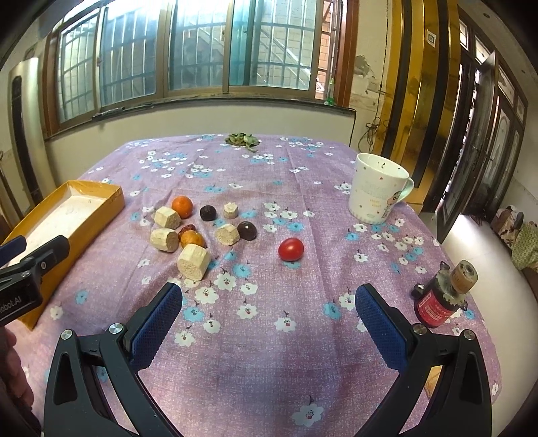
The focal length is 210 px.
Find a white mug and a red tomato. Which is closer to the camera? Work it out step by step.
White mug: at (382, 182), depth ~ 27.9 cm
Red tomato: at (290, 249), depth ~ 24.9 cm
Depths: 24.9 < 27.9
Closer: red tomato
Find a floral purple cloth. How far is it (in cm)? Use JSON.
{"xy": [268, 349], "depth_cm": 16.7}
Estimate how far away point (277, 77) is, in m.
1.215
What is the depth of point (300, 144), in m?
0.669
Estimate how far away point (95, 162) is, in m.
1.229
